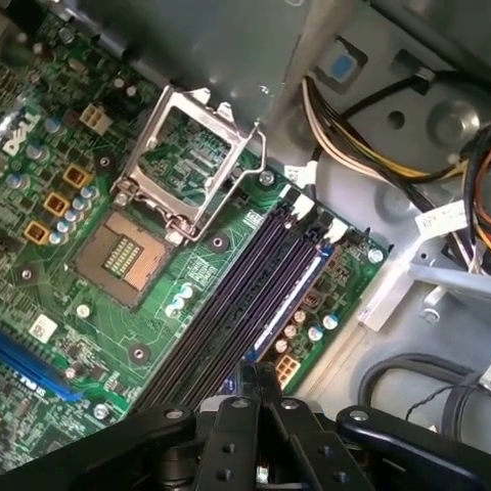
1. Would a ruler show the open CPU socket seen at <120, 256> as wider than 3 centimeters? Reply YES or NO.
YES
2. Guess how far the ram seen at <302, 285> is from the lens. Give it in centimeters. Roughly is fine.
21 centimeters
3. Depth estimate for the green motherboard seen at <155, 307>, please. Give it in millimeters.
220 millimeters
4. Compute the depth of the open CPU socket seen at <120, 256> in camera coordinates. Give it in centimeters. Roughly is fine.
22 centimeters
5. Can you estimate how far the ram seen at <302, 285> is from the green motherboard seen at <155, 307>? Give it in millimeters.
79 millimeters
